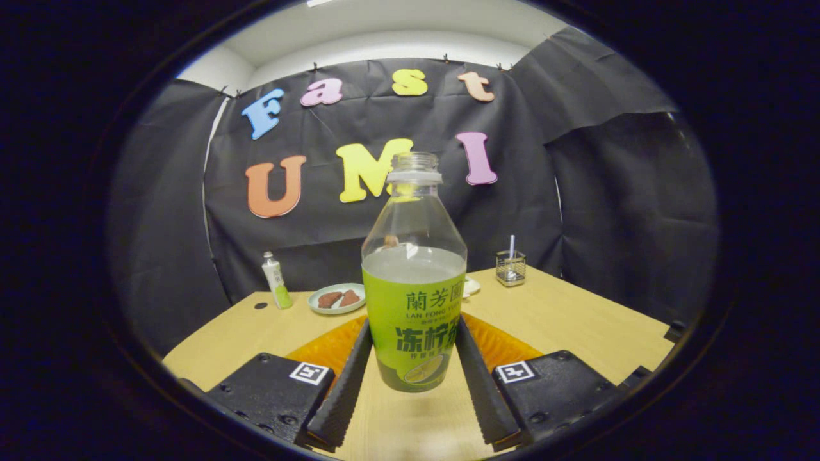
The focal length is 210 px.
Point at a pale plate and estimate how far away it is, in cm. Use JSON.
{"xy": [343, 287], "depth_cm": 64.6}
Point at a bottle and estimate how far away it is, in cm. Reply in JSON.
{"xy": [414, 248], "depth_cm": 9.7}
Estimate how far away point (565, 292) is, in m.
0.422
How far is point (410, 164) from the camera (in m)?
0.103
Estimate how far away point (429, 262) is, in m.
0.096
